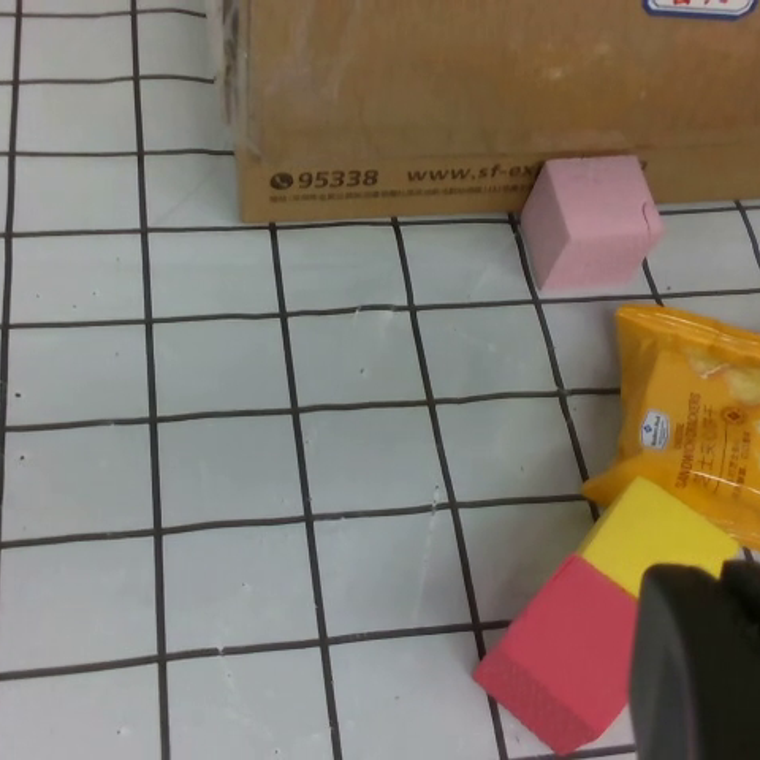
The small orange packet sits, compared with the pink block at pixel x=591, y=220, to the right in the photo.
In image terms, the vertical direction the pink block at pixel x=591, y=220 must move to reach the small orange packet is down.
